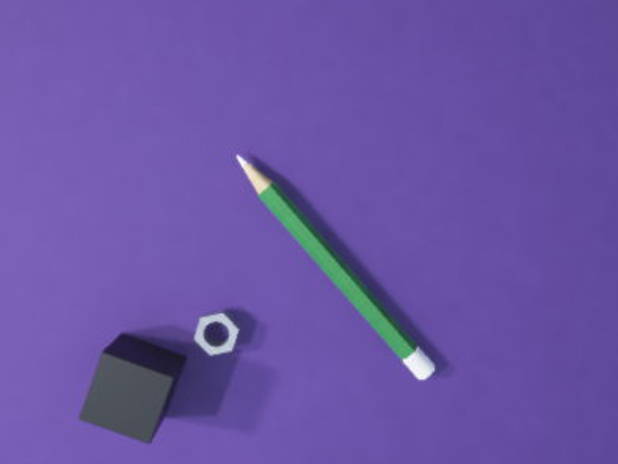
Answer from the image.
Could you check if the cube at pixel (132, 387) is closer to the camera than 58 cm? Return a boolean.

True

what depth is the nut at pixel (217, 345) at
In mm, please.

Roughly 372 mm.

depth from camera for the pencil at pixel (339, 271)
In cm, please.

Somewhere near 36.4 cm.

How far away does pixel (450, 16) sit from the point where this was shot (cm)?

35.9 cm from the camera.

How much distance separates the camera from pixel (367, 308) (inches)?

Roughly 14.4 in from the viewpoint.

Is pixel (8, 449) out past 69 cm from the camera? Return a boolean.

False

